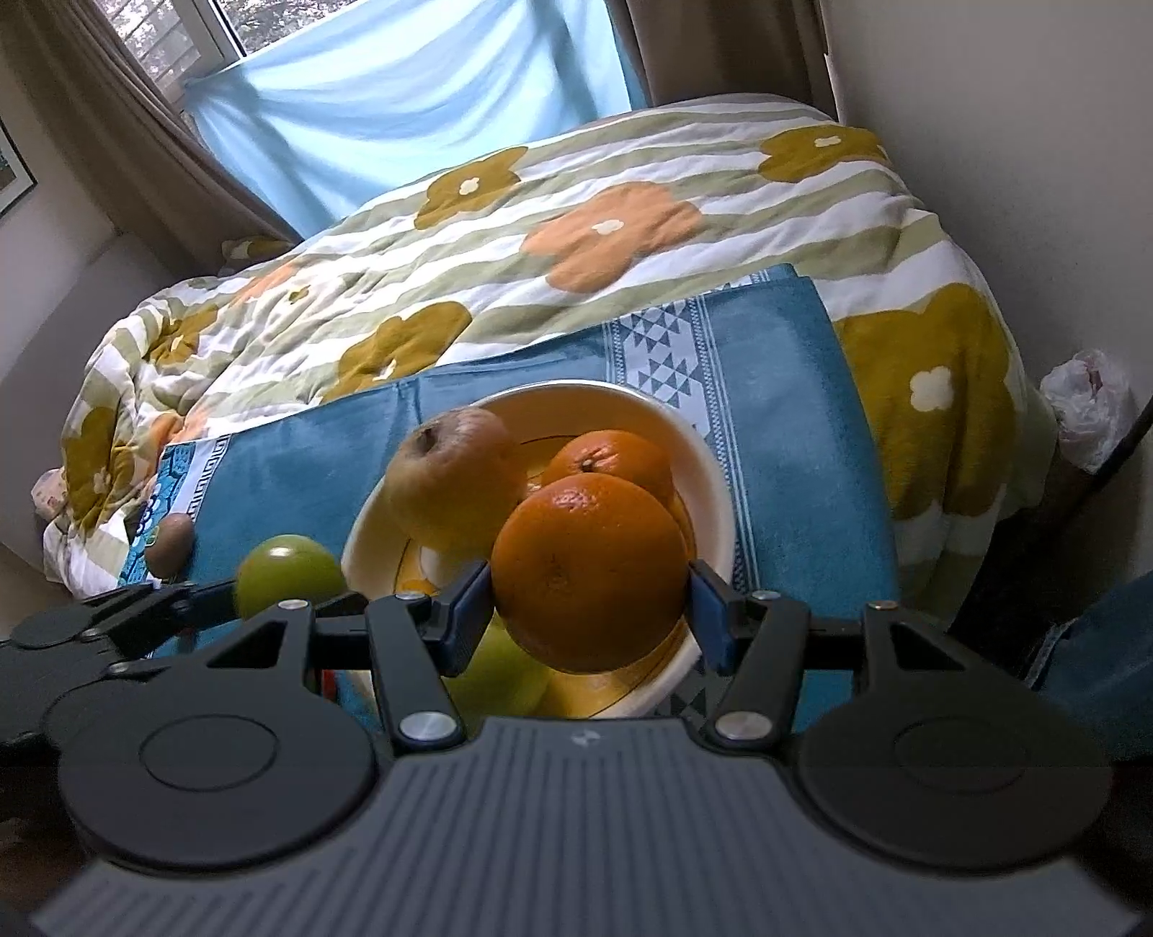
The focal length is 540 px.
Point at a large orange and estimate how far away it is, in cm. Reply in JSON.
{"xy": [589, 569], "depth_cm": 12.1}
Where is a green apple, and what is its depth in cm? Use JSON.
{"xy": [289, 573], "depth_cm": 18.8}
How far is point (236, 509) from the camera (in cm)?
39.2
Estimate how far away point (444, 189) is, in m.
1.12
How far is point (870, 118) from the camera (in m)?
0.92
